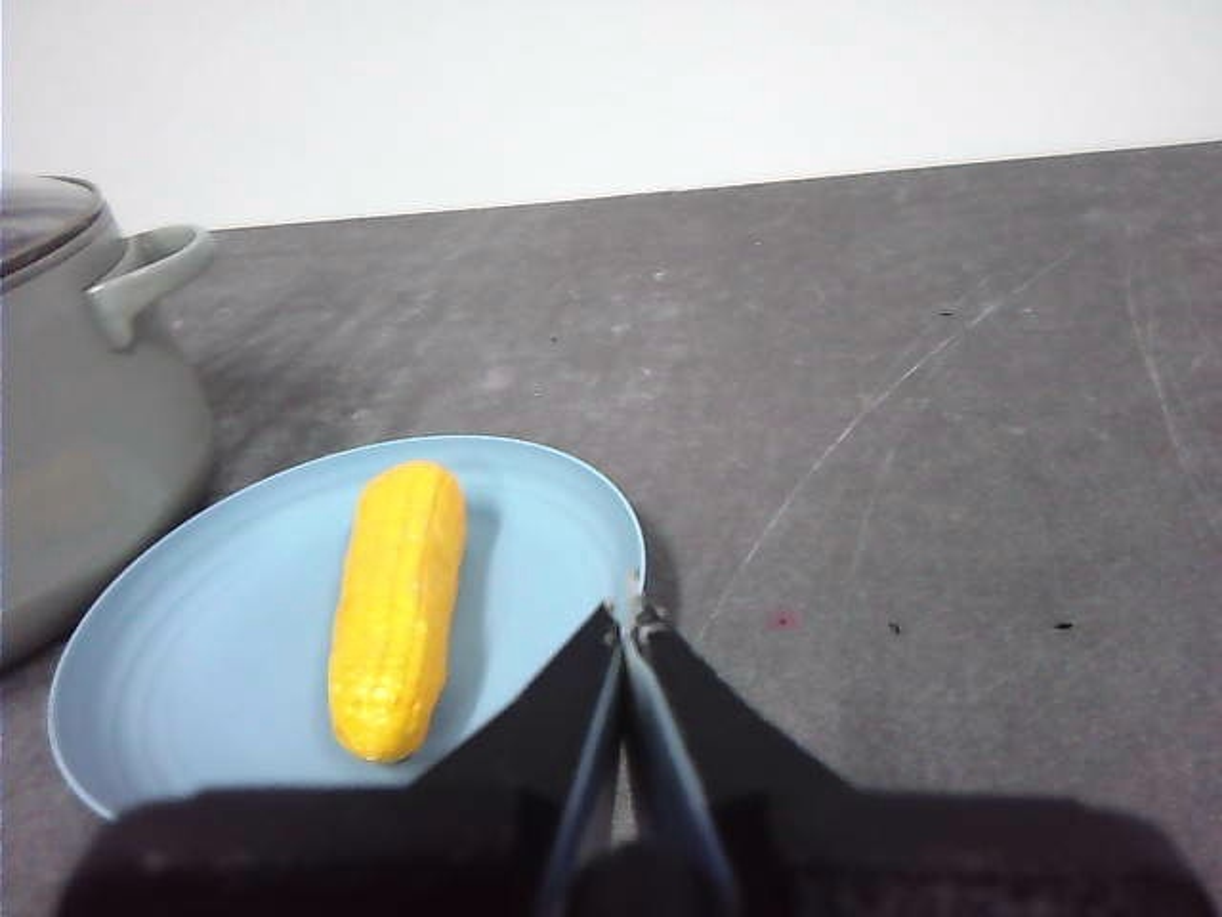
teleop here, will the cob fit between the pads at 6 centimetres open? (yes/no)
Yes

